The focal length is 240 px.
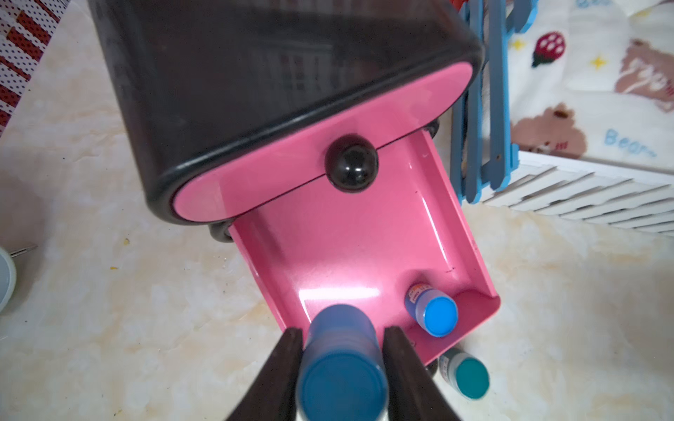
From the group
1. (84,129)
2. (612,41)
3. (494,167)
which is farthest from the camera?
(84,129)

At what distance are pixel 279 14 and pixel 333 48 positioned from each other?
0.104 ft

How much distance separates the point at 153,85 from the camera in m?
0.102

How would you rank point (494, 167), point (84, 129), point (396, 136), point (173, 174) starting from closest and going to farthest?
point (173, 174)
point (396, 136)
point (494, 167)
point (84, 129)

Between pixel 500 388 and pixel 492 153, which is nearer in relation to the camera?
pixel 492 153

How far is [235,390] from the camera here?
0.757 ft

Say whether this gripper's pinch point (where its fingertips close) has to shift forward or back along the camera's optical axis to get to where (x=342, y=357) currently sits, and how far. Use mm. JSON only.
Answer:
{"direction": "back", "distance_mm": 24}

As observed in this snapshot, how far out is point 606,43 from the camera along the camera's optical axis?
0.235m

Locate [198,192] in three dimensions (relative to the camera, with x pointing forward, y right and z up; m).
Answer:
(0.108, -0.065, 0.006)

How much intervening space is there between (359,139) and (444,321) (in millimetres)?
162

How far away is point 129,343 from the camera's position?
0.778 ft

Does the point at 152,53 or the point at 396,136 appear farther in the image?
the point at 396,136

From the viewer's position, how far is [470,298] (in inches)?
8.85

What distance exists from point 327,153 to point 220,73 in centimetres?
5.9

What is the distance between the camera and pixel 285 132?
0.102 metres

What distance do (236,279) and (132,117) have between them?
0.189m

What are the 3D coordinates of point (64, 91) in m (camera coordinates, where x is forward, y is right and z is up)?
(0.310, -0.363, 0.143)

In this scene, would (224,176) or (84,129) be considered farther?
(84,129)

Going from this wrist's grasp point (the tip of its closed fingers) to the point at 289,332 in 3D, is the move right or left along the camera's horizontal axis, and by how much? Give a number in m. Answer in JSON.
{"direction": "left", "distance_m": 0.019}

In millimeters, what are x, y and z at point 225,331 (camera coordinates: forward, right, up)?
(244, -118, -119)

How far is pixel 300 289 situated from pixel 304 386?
13.7cm

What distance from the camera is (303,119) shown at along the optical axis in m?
0.102

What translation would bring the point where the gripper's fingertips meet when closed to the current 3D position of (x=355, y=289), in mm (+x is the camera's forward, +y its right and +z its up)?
(123, 14, -20)

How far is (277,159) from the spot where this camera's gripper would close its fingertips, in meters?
0.081

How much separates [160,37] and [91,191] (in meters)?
0.275

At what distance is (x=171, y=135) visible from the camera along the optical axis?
96 millimetres

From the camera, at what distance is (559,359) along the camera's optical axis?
25.1cm
